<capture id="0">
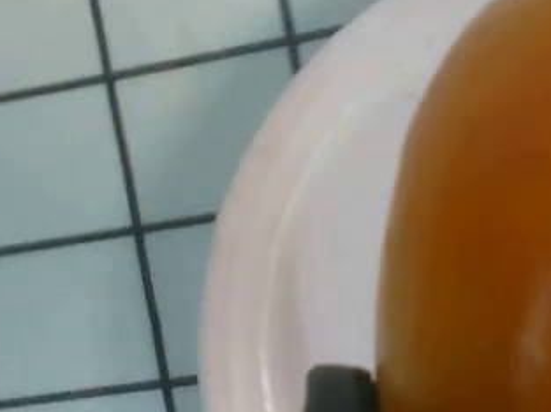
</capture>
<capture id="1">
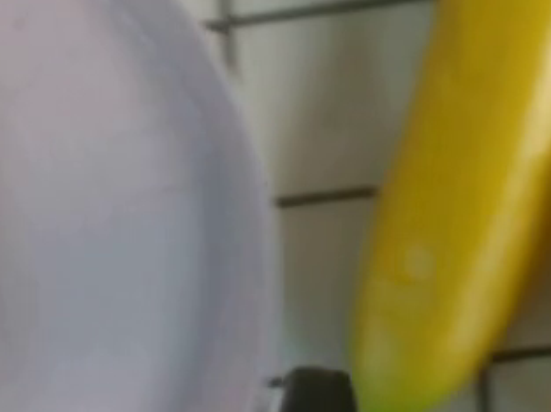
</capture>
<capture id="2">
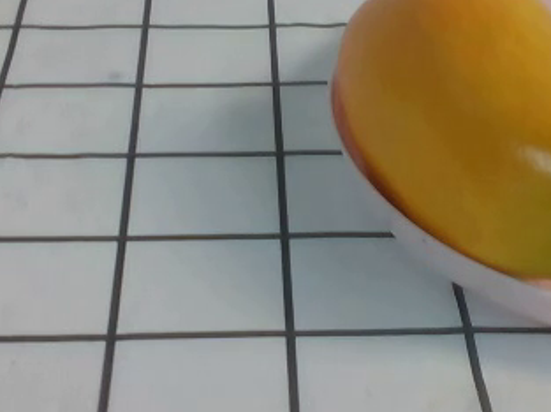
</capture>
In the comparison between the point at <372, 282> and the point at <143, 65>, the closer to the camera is the point at <372, 282>.
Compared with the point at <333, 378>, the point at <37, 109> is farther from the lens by 91 millimeters.
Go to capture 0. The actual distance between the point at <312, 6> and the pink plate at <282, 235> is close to 57 millimeters.
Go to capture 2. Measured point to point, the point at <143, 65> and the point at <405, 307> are 148 millimeters apart.
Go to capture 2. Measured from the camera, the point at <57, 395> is 271 millimeters away.
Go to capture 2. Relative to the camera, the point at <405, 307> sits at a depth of 294 millimeters.
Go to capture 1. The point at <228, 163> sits 229 millimeters from the camera.
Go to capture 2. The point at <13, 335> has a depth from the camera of 287 millimeters.
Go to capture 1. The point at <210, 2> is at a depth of 229 millimeters.
